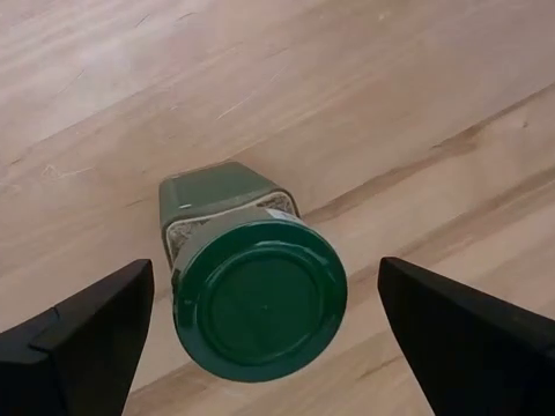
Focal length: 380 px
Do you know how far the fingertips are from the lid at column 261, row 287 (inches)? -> 0.8
